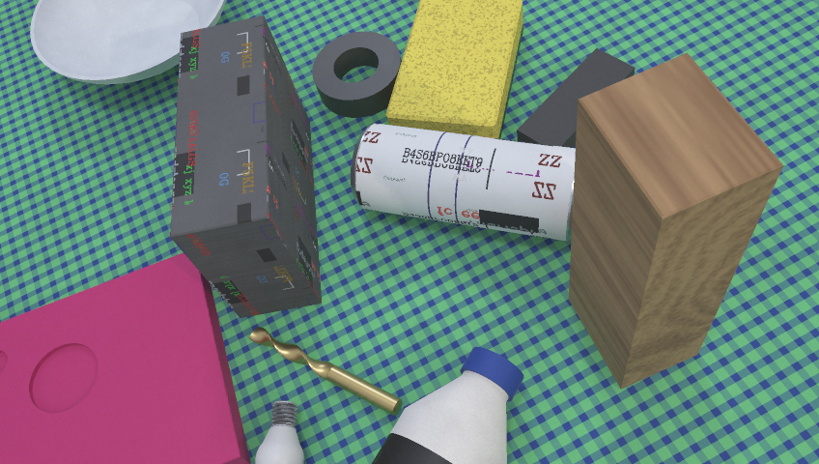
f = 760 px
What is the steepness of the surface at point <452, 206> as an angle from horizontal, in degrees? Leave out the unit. 70
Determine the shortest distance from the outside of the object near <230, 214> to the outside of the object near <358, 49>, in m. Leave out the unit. 0.016
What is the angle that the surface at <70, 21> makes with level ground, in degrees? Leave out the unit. 44
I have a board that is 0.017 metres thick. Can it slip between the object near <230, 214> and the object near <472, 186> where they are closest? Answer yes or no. Yes
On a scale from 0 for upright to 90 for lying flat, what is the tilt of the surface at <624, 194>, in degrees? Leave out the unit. 0
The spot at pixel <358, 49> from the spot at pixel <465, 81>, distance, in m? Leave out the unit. 0.091
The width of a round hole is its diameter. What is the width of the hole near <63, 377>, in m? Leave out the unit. 0.042
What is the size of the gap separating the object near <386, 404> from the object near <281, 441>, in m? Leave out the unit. 0.021
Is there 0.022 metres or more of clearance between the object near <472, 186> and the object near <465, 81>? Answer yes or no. No
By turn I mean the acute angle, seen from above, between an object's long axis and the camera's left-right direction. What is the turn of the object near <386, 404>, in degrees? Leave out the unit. 30
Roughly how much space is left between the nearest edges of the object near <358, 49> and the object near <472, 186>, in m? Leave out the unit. 0.039
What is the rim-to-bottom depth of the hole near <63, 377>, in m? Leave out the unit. 0.003
